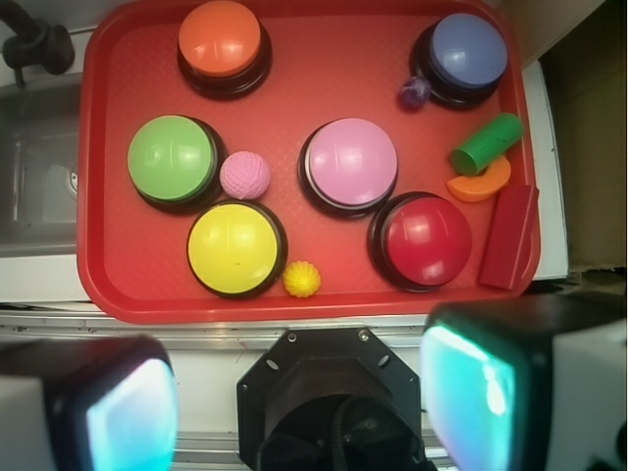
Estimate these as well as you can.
Suppose a haze effect is added that grows stronger toward the top of the picture; which of the green button at (x=173, y=158) or the yellow button at (x=234, y=246) looks hazier?
A. the green button
B. the yellow button
Answer: A. the green button
If the pink button at (x=351, y=163) were pushed straight toward the green button at (x=173, y=158), which way would it move from the camera's view, left or right?
A. left
B. right
Answer: A. left
Approaching the pink button at (x=351, y=163) to sweep it over to the yellow button at (x=234, y=246): come at it from the left or right, in camera terms?
A. left
B. right
Answer: B. right
